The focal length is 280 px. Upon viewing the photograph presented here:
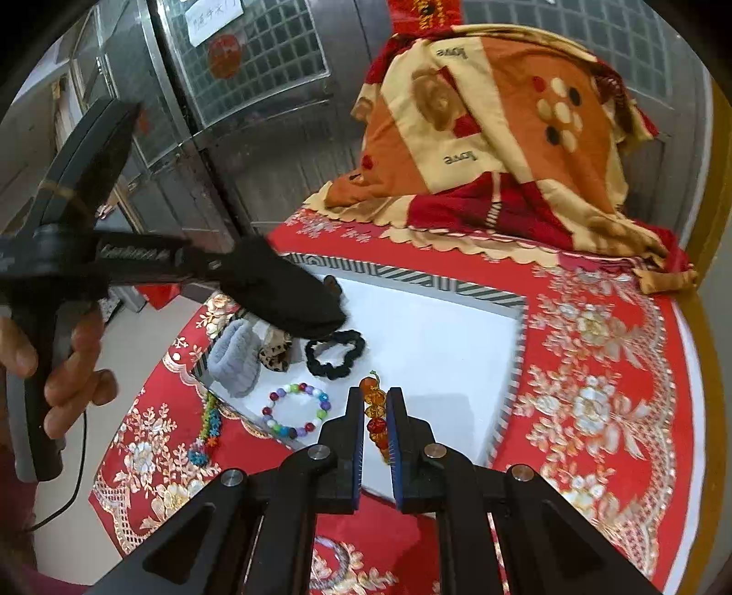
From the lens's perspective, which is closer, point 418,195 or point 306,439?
point 306,439

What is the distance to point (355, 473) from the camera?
0.071 m

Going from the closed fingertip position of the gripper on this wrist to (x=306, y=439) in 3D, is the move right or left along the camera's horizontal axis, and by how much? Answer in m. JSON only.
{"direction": "left", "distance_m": 0.061}

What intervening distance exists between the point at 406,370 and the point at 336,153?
0.711 m

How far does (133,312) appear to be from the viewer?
218.3cm

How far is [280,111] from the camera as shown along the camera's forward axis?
2.120ft

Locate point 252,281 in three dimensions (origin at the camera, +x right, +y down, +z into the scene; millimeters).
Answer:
(-80, -30, 180)

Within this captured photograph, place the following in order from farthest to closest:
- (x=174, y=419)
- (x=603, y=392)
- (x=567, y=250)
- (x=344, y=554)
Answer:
1. (x=567, y=250)
2. (x=174, y=419)
3. (x=603, y=392)
4. (x=344, y=554)

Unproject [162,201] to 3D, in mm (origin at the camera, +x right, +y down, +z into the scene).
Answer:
(-1328, -794, 1323)

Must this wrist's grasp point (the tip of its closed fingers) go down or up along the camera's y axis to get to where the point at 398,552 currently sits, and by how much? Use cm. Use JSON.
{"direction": "down", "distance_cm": 14.9}

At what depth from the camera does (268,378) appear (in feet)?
1.012

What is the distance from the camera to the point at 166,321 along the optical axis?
191.3 cm

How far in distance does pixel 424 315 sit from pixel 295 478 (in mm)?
276

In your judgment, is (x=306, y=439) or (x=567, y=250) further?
(x=567, y=250)

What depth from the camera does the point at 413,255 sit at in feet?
1.317

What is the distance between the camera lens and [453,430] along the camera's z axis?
0.232 metres

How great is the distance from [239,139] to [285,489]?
3.654 feet

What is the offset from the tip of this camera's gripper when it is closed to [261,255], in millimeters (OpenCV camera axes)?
(-78, -86, 57)

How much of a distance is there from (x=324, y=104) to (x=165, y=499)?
2.941 ft

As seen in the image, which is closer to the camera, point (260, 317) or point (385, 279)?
point (260, 317)

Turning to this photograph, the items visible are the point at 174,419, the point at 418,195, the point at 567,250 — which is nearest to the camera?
the point at 174,419

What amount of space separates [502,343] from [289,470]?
26.7 centimetres

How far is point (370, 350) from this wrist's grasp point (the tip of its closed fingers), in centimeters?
17.7

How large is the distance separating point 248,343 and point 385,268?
187mm

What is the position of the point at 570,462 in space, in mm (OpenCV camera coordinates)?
(182, 124, 184)

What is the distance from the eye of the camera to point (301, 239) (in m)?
0.498

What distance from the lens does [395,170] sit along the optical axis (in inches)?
18.44
